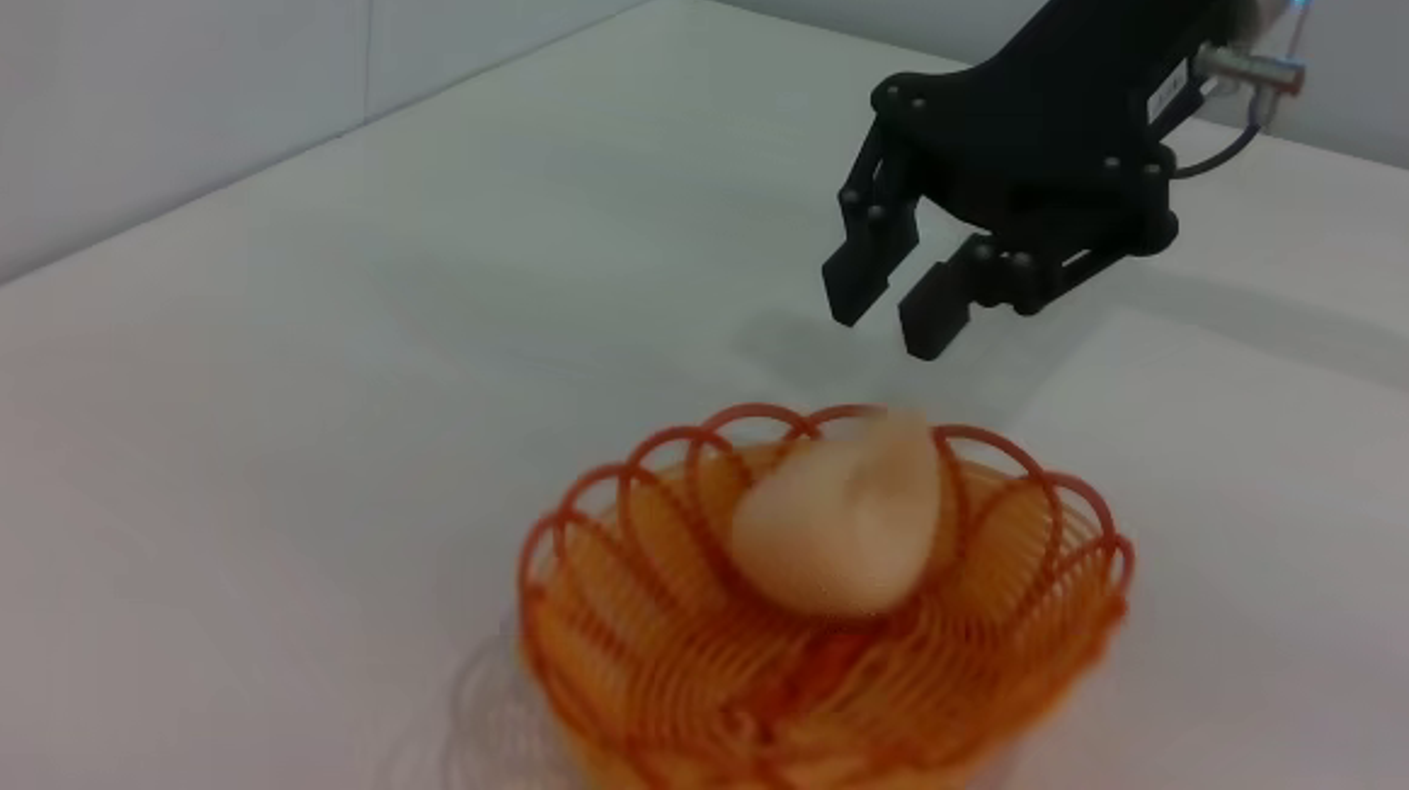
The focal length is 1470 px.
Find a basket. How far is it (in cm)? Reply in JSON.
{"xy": [585, 599], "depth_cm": 36.9}
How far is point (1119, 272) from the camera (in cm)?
62.6
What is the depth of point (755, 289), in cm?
56.3
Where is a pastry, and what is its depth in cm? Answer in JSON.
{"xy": [842, 512], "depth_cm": 37.9}
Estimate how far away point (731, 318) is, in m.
0.537
